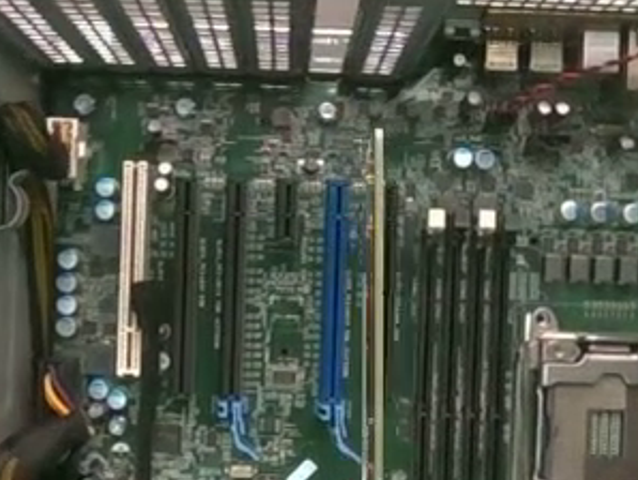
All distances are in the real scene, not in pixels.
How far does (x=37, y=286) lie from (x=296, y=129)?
12.3 cm

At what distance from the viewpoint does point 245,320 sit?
0.348m

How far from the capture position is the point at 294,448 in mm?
347

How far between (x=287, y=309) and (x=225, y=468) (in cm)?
7.1

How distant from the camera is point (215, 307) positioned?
34.8 centimetres

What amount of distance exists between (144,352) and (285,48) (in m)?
0.130

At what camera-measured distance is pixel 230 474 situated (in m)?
0.344

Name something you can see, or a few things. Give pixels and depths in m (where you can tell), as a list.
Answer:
- ram [373, 352]
- CPU socket [606, 431]: 0.349 m

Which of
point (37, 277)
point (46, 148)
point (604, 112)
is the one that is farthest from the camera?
point (604, 112)

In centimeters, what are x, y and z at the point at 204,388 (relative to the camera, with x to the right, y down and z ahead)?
(-4.8, 6.2, 34.7)

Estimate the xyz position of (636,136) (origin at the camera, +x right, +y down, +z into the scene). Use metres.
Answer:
(0.133, -0.043, 0.359)

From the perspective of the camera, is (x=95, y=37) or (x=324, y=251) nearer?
(x=95, y=37)

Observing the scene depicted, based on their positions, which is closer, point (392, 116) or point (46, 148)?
point (46, 148)

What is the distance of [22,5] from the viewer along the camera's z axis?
268 millimetres

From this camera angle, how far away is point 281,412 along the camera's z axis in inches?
13.67

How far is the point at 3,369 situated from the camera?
0.309m

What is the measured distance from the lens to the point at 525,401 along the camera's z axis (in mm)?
349

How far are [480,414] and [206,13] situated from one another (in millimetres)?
192
